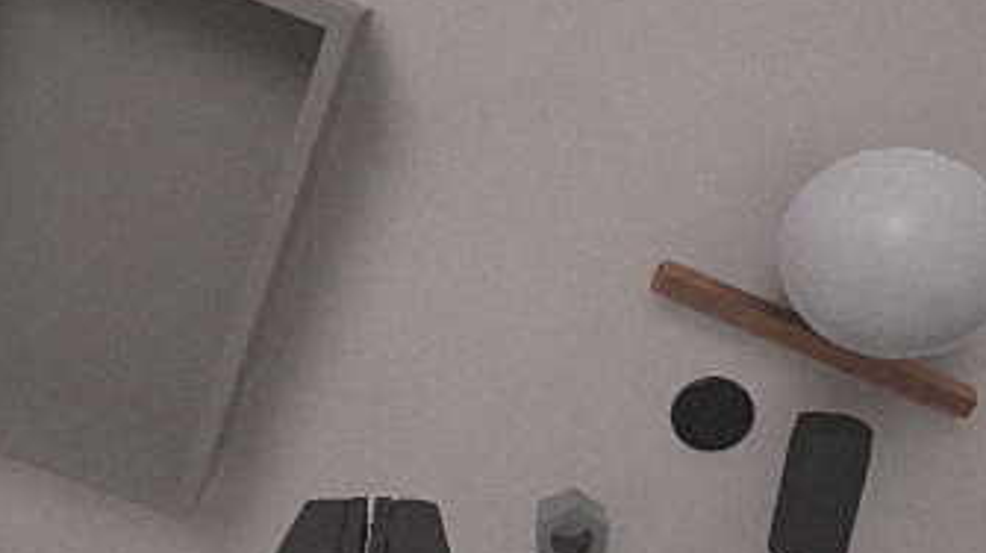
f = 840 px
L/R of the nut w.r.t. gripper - Right.
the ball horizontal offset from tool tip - 85 millimeters right.
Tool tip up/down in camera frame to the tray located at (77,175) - Up.
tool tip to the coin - 110 millimeters.
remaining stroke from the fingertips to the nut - 79 millimeters.
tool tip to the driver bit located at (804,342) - 114 millimeters.
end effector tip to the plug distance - 124 millimeters.
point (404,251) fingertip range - 86 millimeters.
